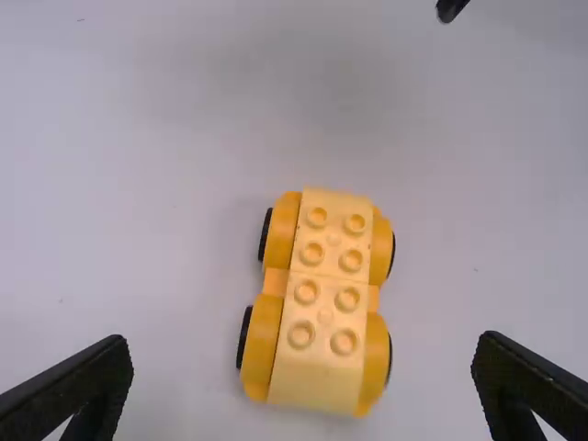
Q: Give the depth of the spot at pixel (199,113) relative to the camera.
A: 9 inches
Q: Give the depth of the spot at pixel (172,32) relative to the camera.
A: 10 inches
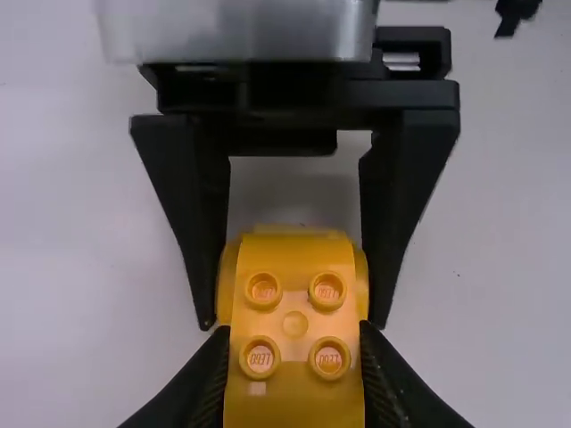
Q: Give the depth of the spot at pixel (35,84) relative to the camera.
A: 9 inches
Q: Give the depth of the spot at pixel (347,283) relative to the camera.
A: 4 inches
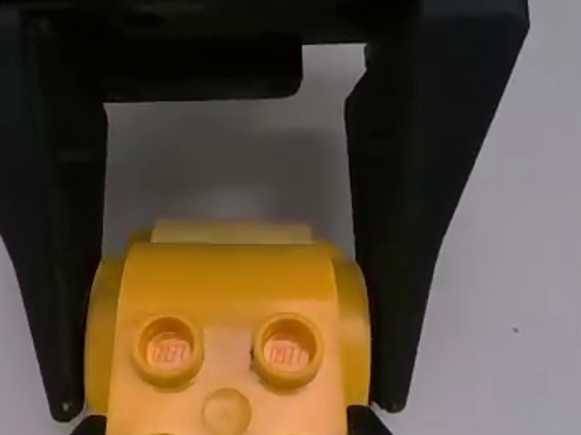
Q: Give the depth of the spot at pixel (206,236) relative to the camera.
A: 5 inches
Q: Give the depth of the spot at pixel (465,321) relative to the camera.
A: 6 inches
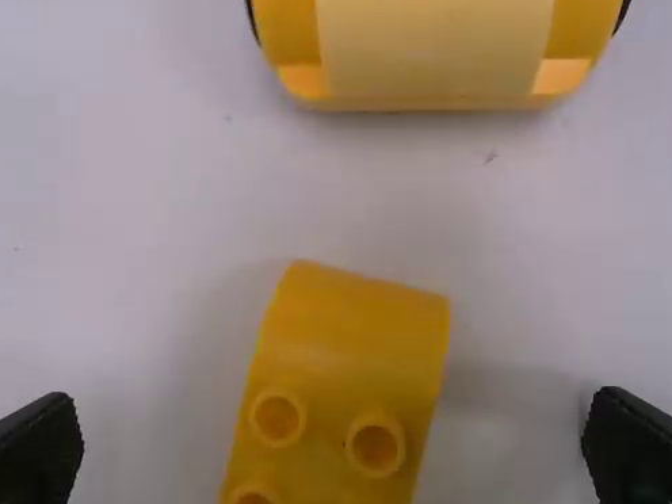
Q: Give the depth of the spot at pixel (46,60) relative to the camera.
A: 5 inches
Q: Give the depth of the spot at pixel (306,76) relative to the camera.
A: 3 inches
